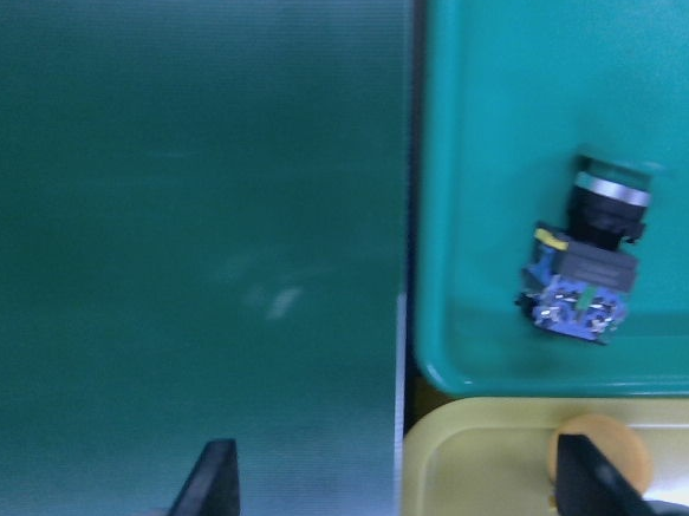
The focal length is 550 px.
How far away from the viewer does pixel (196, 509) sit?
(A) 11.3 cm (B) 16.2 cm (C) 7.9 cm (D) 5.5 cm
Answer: A
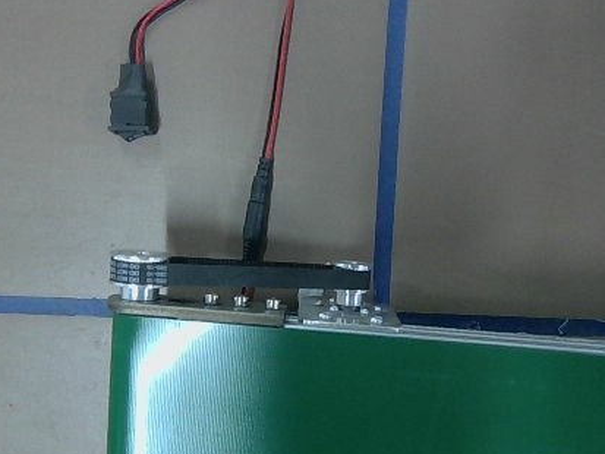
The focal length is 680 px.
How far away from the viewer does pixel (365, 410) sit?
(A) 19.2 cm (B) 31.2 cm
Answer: B
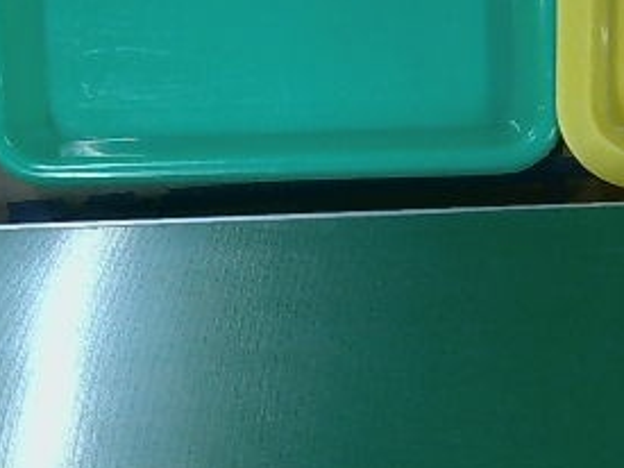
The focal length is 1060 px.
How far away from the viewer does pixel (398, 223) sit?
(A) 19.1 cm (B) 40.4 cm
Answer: B
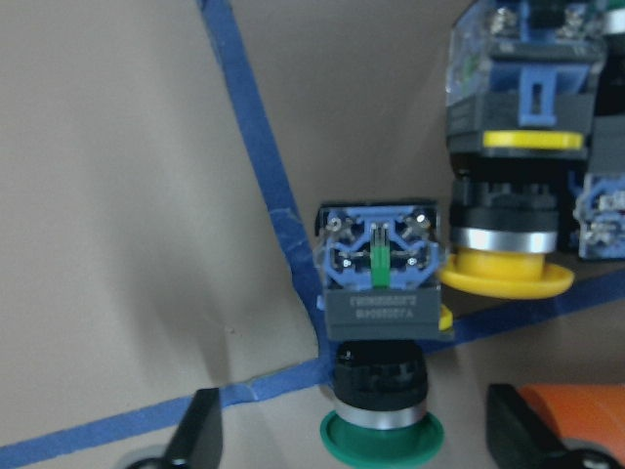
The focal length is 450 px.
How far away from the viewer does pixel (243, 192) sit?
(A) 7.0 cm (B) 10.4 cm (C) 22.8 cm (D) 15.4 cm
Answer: D
